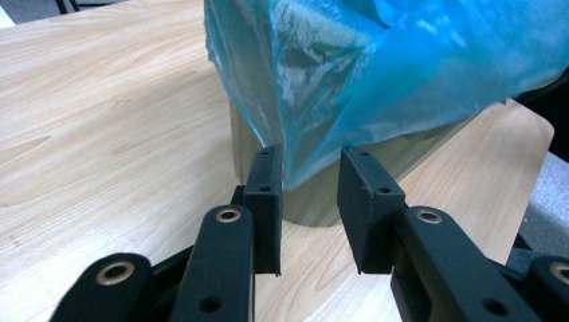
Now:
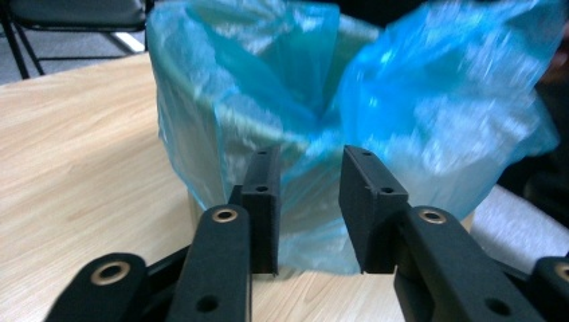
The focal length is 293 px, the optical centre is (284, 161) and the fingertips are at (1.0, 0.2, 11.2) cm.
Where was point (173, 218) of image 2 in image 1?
[215, 157]
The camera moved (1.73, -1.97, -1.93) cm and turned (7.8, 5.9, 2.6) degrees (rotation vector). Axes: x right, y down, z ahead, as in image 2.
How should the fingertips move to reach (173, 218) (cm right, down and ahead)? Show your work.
In image 1: (215, 157)
Lens distortion: small
Without the rotation = (215, 157) rotated by (-7.8, -5.9, -2.6) degrees = (182, 202)
Parallax in y = 202 − 218 = -16 px
Pixels from centre = 202 − 161 = 41 px
Depth = (focal length × move down − pixels from centre × move ahead) ÷ parallax = (293 × (-1.97) − 41 × (-1.93)) ÷ (-16) = (-577.21 − (-79.13)) ÷ (-16) = -498.08 ÷ (-16) = 31.1 cm
Right of the camera = (x − centre x) × depth ÷ focal length = (173 − 284) × 31.1 ÷ 293 = -11.8 cm
Down from the camera = (y − centre y) × depth ÷ focal length = (218 − 161) × 31.1 ÷ 293 = 6.1 cm
Offset = (right, down, depth) − fingertips = (-11.8, 6.1, 31.1) − (1.0, 0.2, 11.2) = (-12.8, 5.9, 19.9) cm
Between the fingers? no
